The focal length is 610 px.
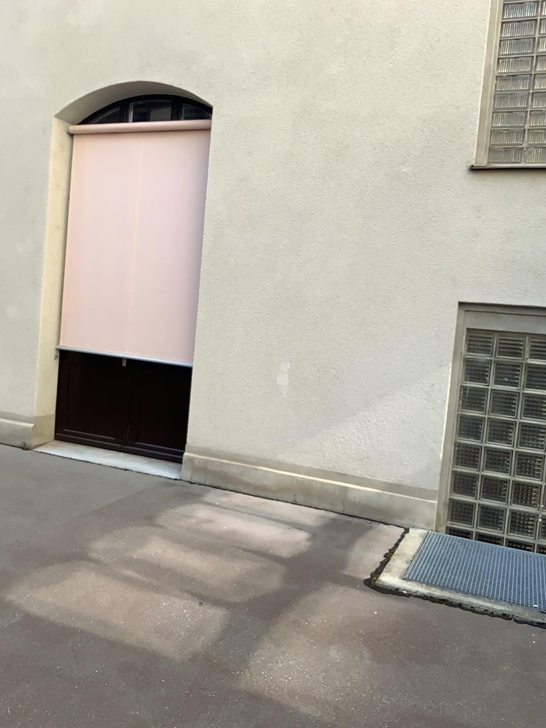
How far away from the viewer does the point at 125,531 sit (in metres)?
3.87

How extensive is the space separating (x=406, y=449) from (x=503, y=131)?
235 cm

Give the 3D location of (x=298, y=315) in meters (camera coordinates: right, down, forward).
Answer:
(0.19, -0.36, 4.82)

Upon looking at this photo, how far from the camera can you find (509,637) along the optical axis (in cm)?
293

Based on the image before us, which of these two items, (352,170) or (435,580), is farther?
(352,170)

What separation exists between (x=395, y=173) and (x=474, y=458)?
216 cm

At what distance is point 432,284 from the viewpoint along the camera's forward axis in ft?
14.5

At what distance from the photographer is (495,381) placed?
4.37 meters

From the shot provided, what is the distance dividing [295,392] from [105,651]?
8.65 ft

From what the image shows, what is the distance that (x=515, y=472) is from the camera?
4.34m

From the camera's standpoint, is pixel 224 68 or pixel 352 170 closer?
pixel 352 170

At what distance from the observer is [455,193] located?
436cm

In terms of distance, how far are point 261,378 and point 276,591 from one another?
6.69ft

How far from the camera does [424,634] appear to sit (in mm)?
2904

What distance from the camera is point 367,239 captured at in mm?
4598

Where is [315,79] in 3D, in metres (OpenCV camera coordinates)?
(0.32, -2.18, 4.72)

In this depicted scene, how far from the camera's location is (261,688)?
7.81ft

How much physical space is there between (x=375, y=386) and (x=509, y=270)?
125 centimetres

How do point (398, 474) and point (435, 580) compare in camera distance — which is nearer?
point (435, 580)

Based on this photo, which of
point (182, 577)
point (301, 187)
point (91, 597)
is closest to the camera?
point (91, 597)

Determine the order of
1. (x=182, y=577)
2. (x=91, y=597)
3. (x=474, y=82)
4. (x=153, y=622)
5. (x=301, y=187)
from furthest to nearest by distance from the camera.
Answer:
(x=301, y=187)
(x=474, y=82)
(x=182, y=577)
(x=91, y=597)
(x=153, y=622)

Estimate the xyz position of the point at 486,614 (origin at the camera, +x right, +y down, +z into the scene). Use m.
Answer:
(1.09, 1.30, 3.15)

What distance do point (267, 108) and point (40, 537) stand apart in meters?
3.57
